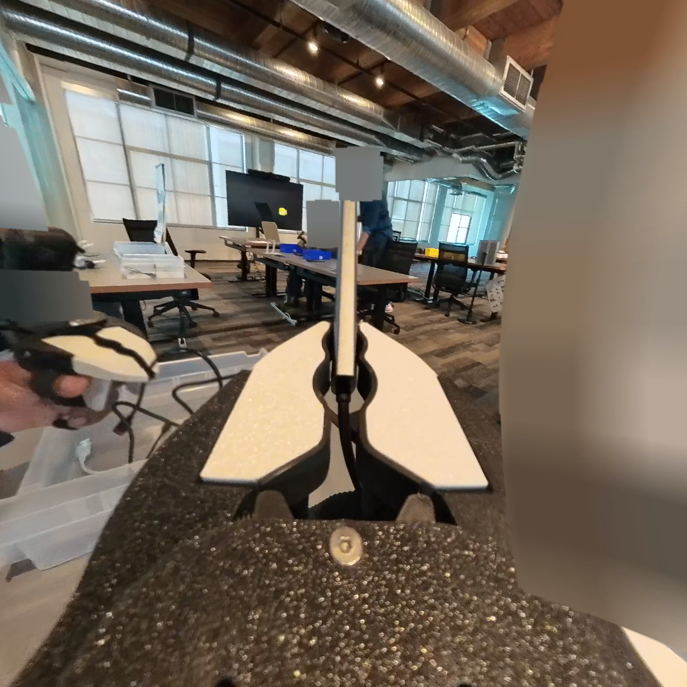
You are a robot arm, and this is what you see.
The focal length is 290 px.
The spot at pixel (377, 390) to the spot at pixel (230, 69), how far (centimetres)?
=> 523.5
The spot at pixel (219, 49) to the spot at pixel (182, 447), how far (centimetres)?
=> 514.2
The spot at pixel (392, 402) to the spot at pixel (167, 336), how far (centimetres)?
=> 314.0
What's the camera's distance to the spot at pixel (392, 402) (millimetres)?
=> 85
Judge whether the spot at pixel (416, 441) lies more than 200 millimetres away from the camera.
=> no
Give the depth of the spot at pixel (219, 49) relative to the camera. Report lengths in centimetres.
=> 347.7
